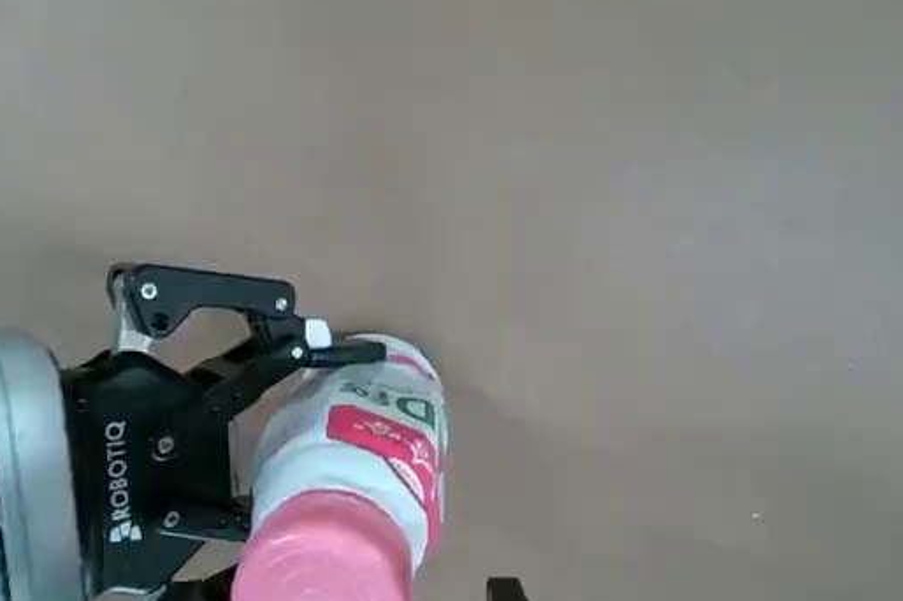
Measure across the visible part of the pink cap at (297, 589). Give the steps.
Physical size ≈ 3.7 cm
Endpoints: (232, 589), (410, 589)
Size in the image = 410 − 232 = 178 px
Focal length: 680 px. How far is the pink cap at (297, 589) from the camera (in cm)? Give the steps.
Distance = focal length × physical size / size in the image = 680 × 3.7 / 178 = 14.1 cm
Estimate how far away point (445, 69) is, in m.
0.32
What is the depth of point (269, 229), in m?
0.33
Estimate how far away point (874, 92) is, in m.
0.31
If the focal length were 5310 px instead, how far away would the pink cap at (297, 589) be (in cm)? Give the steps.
Distance = focal length × physical size / size in the image = 5310 × 3.7 / 178 = 110.4 cm
